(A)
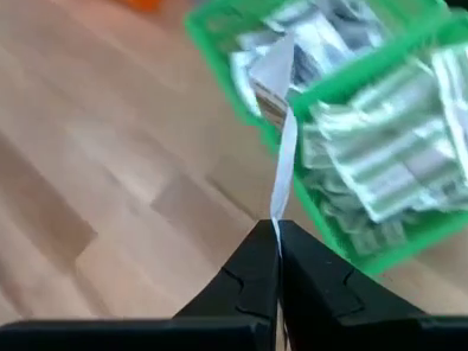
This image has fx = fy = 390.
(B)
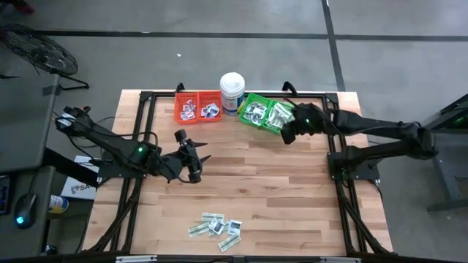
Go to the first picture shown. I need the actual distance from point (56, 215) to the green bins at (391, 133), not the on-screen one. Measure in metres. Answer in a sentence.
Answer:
A string stretched from point (56, 215) to the green bins at (391, 133) would measure 0.274 metres.
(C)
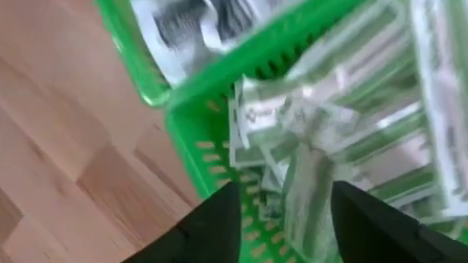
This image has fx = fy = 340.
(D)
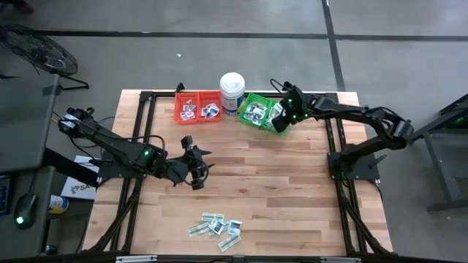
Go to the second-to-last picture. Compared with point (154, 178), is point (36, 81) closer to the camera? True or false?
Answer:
False.
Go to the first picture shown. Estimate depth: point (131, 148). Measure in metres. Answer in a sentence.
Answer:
The z-distance from the camera to point (131, 148) is 0.333 metres.
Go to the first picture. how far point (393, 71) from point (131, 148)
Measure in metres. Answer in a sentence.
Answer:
From point (393, 71) to point (131, 148) it is 0.217 metres.
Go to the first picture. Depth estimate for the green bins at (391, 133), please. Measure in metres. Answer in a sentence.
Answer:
The z-distance from the camera to the green bins at (391, 133) is 0.228 metres.
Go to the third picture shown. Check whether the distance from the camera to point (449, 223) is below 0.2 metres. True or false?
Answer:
True.
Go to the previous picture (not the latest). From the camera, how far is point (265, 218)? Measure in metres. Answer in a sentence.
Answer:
From where the picture was taken, point (265, 218) is about 0.162 metres away.
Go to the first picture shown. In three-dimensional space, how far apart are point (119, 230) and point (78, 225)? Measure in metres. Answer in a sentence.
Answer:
Point (78, 225) lies at a distance from point (119, 230) of about 0.038 metres.
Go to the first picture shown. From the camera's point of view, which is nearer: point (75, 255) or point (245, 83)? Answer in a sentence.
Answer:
Of point (75, 255) and point (245, 83), nearest the camera position is point (245, 83).
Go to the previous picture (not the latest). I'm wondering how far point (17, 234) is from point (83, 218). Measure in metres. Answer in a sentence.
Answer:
The actual distance between point (83, 218) and point (17, 234) is close to 0.057 metres.
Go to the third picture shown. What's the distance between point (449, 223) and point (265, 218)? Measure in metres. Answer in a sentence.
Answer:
The actual distance between point (449, 223) and point (265, 218) is close to 0.078 metres.
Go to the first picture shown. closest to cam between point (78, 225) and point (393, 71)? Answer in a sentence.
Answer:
Between point (393, 71) and point (78, 225), the nearer to the camera turns out to be point (393, 71).
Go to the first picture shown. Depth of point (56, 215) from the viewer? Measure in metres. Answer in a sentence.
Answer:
The camera's distance to point (56, 215) comes out to 0.330 metres.
